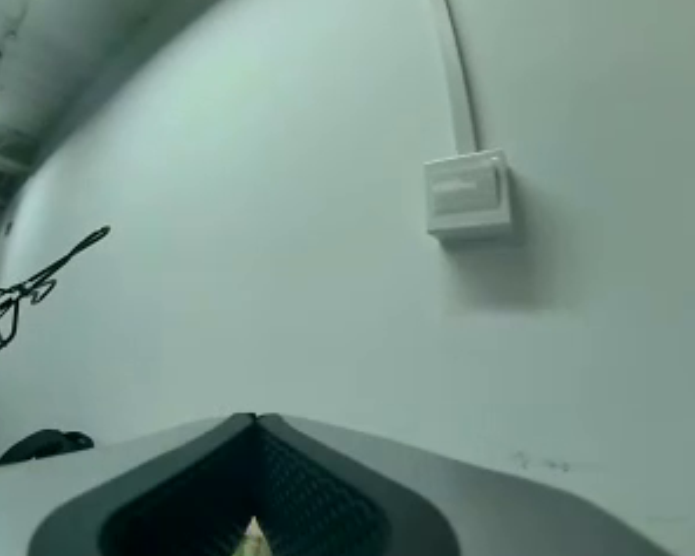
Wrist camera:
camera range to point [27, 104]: 1.686 meters
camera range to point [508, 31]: 0.401 meters
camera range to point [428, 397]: 0.382 meters
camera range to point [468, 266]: 0.390 meters
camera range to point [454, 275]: 0.395 meters
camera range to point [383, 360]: 0.416 meters
